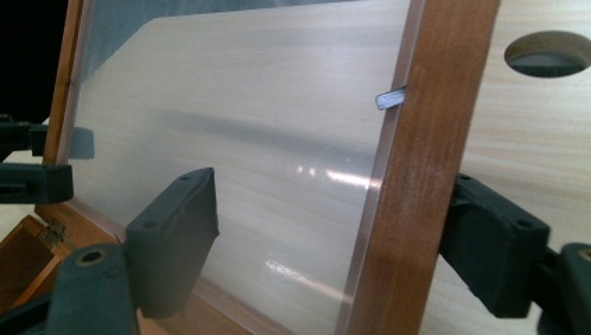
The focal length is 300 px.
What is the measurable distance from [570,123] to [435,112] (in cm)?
16.2

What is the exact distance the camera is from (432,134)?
7.4cm

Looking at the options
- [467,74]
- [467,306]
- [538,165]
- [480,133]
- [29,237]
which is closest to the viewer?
[467,74]

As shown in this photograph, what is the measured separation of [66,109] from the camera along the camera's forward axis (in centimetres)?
21.5

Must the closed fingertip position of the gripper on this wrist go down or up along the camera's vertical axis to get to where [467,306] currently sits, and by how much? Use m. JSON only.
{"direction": "down", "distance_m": 0.060}

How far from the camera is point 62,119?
216 mm

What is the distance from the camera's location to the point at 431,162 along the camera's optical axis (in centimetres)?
7.3

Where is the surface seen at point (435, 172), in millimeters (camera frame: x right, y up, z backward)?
(34, -1, -73)

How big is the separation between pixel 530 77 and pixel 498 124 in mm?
46

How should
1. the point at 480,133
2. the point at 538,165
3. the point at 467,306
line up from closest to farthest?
1. the point at 467,306
2. the point at 538,165
3. the point at 480,133

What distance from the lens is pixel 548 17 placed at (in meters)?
0.225

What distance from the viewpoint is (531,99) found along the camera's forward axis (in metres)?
0.192

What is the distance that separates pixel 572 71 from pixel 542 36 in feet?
0.125

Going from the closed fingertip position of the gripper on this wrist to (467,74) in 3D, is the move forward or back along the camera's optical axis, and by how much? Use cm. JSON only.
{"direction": "back", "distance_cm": 3.9}

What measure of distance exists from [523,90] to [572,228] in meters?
0.097

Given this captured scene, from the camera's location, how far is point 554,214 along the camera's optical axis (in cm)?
15.2

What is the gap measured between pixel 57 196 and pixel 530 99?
0.299 meters

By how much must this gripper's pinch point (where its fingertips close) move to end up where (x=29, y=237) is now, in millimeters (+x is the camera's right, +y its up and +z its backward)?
(-196, -44, -100)

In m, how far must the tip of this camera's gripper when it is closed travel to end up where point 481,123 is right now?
0.143

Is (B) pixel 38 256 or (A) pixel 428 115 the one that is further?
(B) pixel 38 256

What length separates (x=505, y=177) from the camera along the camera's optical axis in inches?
6.70

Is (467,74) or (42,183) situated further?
(42,183)

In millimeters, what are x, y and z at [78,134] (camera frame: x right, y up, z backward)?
(-157, 23, -218)

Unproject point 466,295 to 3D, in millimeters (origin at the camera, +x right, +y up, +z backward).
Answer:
(83, -62, -146)

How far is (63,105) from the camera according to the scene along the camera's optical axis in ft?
0.705

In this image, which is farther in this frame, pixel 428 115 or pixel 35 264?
pixel 35 264
